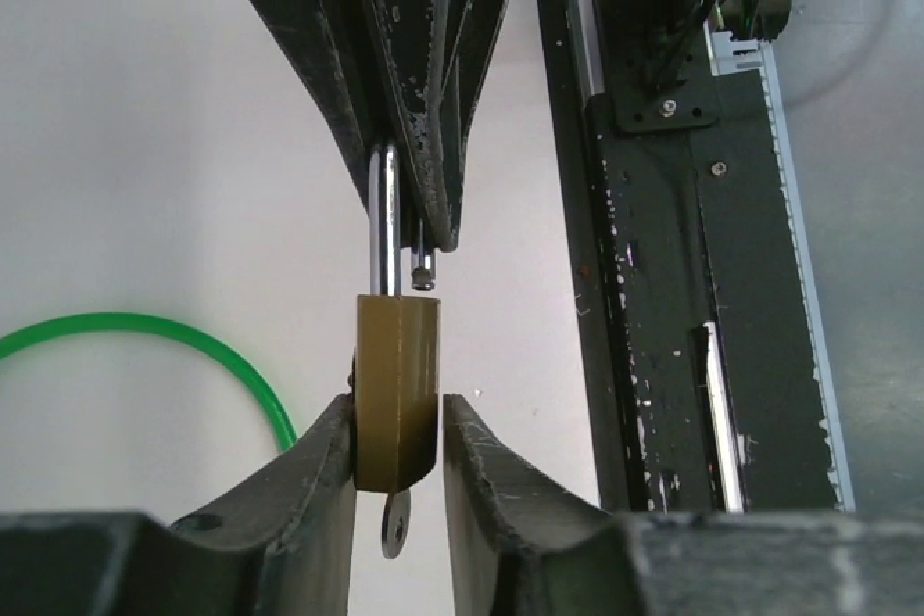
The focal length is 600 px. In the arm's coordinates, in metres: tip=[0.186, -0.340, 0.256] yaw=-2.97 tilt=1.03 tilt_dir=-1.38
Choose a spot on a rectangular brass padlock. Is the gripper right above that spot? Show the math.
Rectangular brass padlock: pixel (396, 403)
Spot straight below the gripper: (400, 405)
Offset right in the picture ≈ 0.000 m
Offset up in the picture ≈ -0.001 m
Picture right, in the arm's axes = (cos(yaw), sin(yaw)) = (cos(-2.97), sin(-2.97)) = (-0.985, -0.171)
Picture up, in the arm's axes = (-sin(yaw), cos(yaw)) = (0.171, -0.985)
Move = offset right * picture right + offset up * picture up = 0.000 * (-0.985, -0.171) + (-0.001) * (0.171, -0.985) = (0.000, 0.001) m
Goal = tip + move = (0.186, -0.340) + (0.000, 0.001) = (0.186, -0.339) m
Distance to move = sqrt(0.000^2 + 0.001^2) = 0.001 m
Lined up (within 0.02 m)? 0.001 < 0.02, so yes
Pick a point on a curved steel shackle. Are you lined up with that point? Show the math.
Curved steel shackle: pixel (382, 222)
Spot straight below the gripper: (400, 405)
Offset right in the picture ≈ -0.003 m
Offset up in the picture ≈ 0.037 m
Picture right, in the arm's axes = (cos(yaw), sin(yaw)) = (cos(-2.97), sin(-2.97)) = (-0.985, -0.171)
Picture up, in the arm's axes = (-sin(yaw), cos(yaw)) = (0.171, -0.985)
Move = offset right * picture right + offset up * picture up = -0.003 * (-0.985, -0.171) + 0.037 * (0.171, -0.985) = (0.009, -0.036) m
Goal = tip + move = (0.186, -0.340) + (0.009, -0.036) = (0.195, -0.376) m
Distance to move = sqrt(0.009^2 + (-0.036)^2) = 0.037 m
Lined up (within 0.02 m)? 0.037 >= 0.02, so no
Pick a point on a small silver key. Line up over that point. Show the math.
Small silver key: pixel (393, 526)
Spot straight below the gripper: (400, 405)
Offset right in the picture ≈ -0.002 m
Offset up in the picture ≈ -0.028 m
Picture right, in the arm's axes = (cos(yaw), sin(yaw)) = (cos(-2.97), sin(-2.97)) = (-0.985, -0.171)
Picture up, in the arm's axes = (-sin(yaw), cos(yaw)) = (0.171, -0.985)
Move = offset right * picture right + offset up * picture up = -0.002 * (-0.985, -0.171) + (-0.028) * (0.171, -0.985) = (-0.003, 0.028) m
Goal = tip + move = (0.186, -0.340) + (-0.003, 0.028) = (0.183, -0.312) m
Distance to move = sqrt((-0.003)^2 + 0.028^2) = 0.028 m
Lined up before the move (within 0.02 m)? 0.028 >= 0.02, so no
